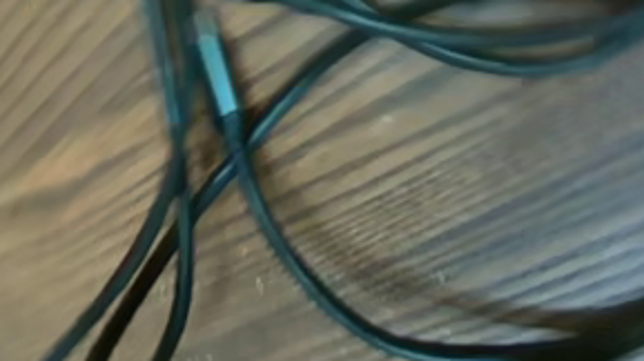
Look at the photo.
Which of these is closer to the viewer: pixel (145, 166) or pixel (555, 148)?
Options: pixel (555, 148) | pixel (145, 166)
pixel (555, 148)
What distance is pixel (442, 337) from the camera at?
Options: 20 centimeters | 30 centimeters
20 centimeters
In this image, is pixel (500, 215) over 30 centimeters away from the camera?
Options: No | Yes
No
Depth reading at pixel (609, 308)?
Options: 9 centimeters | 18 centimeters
18 centimeters
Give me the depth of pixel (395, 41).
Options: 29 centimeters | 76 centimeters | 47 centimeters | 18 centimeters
18 centimeters
